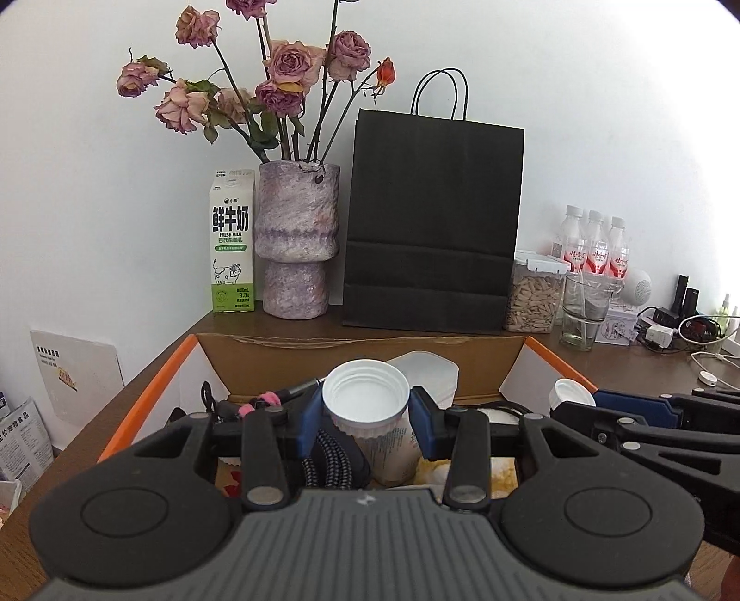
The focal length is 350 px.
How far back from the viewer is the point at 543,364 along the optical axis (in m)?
0.299

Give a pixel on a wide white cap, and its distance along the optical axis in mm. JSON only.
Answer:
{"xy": [366, 398], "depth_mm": 144}

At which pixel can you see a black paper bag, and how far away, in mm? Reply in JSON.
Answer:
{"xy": [435, 222], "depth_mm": 491}

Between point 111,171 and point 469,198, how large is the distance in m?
0.732

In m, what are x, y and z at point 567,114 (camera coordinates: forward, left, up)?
(0.517, -0.393, 0.383)

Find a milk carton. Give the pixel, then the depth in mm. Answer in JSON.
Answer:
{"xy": [232, 241], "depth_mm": 517}

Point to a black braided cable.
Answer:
[333,456]

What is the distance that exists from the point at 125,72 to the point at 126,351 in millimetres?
634

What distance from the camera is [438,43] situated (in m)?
0.487

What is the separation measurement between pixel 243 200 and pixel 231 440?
0.488m

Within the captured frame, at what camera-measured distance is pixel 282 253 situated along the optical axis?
0.490 m

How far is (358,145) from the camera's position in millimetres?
464

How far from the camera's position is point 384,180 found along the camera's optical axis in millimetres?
477

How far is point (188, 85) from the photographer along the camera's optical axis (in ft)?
1.087

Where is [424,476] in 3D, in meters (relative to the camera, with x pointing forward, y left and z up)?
(0.185, -0.033, -0.099)

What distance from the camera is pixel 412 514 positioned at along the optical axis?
0.054 m

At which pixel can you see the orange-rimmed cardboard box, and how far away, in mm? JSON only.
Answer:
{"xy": [153, 393], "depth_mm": 194}

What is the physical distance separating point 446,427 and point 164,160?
713 millimetres

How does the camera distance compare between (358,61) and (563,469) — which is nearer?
(563,469)

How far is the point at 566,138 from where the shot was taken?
0.534m

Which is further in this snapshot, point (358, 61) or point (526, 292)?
point (526, 292)

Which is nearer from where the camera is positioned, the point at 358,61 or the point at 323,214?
the point at 358,61
